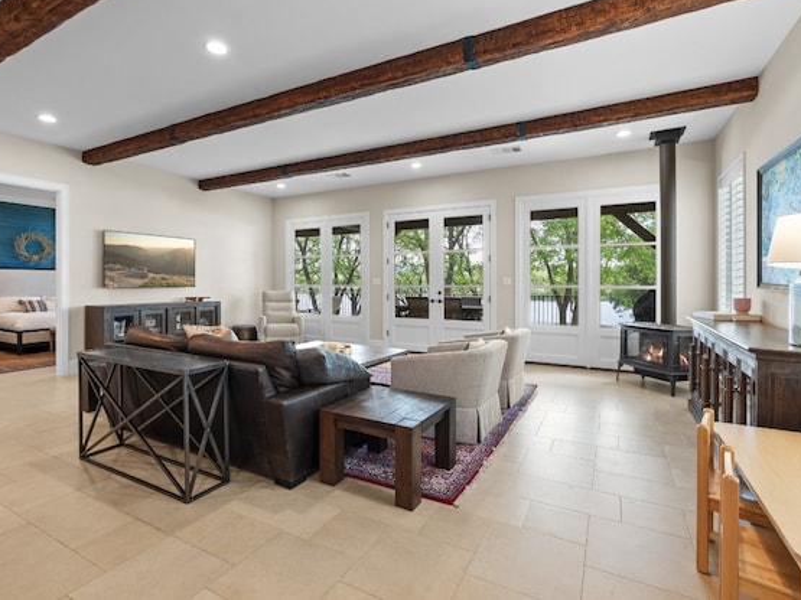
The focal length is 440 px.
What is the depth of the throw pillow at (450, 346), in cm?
342.4
